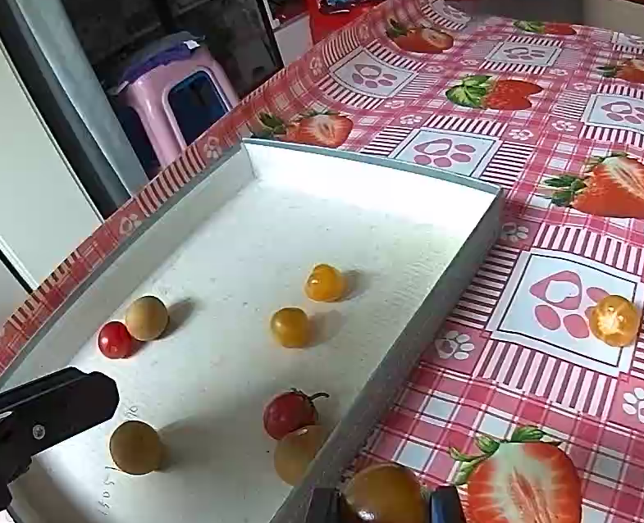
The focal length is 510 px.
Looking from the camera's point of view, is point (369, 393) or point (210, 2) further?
point (210, 2)

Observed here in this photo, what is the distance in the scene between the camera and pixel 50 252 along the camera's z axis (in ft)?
4.073

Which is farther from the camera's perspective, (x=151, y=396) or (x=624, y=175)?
(x=624, y=175)

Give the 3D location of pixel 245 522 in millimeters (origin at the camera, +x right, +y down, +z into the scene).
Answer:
(-35, 110, 195)

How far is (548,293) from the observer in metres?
0.247

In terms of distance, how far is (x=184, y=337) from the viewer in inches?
11.25

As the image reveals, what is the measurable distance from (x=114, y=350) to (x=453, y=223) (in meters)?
0.215

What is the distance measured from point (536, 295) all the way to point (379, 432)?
0.111 metres

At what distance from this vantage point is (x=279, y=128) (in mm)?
441

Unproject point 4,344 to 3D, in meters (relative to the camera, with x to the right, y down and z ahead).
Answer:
(-0.210, 0.041, 0.282)

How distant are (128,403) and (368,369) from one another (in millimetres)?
136

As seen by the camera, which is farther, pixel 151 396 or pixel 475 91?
pixel 475 91

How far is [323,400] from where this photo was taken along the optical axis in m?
0.232

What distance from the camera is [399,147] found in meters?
0.393

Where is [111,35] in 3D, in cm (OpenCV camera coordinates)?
(-72.8, -81.4, 152.3)

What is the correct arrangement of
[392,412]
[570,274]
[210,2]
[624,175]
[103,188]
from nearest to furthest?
1. [392,412]
2. [570,274]
3. [624,175]
4. [103,188]
5. [210,2]

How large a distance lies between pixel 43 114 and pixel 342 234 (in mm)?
1154

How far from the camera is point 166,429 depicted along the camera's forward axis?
0.241 m

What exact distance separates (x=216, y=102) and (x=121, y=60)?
1.152 feet

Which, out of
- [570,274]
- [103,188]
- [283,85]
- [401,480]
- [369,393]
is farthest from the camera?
[103,188]

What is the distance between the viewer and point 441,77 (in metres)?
0.490

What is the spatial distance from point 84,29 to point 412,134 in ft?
5.007

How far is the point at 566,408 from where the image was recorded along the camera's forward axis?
0.649 feet
